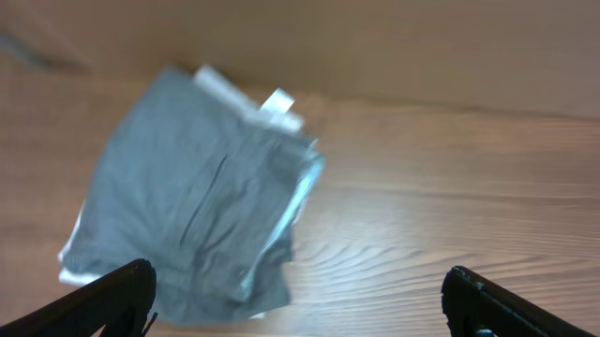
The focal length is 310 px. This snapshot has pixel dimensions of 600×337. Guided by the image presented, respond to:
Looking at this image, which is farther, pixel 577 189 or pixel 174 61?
pixel 577 189

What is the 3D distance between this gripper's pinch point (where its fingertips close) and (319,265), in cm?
35.3

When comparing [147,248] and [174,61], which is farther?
[174,61]

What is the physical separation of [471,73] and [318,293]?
1.263 feet

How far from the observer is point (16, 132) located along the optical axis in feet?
1.49

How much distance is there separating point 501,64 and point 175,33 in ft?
1.45

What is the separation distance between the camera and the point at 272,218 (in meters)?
0.36

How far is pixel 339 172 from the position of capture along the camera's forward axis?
0.48m

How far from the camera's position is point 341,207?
0.46 meters

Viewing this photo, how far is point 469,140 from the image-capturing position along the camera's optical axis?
52.1 cm

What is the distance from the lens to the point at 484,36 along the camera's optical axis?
0.37m

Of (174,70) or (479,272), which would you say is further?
(479,272)

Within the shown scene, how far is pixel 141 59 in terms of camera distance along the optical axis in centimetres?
45.8

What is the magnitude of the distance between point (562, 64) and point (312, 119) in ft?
1.16

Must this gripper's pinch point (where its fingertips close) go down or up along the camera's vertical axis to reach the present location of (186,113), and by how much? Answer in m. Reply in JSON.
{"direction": "up", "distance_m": 0.103}

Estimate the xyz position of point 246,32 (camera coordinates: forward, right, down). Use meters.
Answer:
(0.384, -0.070, -0.174)

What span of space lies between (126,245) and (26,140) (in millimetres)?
271

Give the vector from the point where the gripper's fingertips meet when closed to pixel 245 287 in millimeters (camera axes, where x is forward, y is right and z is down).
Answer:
(247, -62, 100)

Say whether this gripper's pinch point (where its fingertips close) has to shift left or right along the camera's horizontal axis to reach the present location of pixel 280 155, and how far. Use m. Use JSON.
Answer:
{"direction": "left", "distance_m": 0.024}

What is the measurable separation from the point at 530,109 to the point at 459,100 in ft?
0.44

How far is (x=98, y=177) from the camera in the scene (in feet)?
1.15

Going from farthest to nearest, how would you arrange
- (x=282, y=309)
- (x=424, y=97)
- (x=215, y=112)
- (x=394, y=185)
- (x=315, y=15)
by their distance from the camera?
1. (x=424, y=97)
2. (x=394, y=185)
3. (x=282, y=309)
4. (x=215, y=112)
5. (x=315, y=15)

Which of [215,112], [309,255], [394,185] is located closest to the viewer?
[215,112]

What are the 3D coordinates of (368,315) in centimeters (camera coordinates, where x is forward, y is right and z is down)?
(41.6, 9.3, 20.1)

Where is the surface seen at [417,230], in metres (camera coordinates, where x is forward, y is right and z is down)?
(0.462, 0.177, 0.094)

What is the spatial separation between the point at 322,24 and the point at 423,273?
368 millimetres

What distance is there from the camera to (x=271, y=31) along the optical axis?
1.246 feet
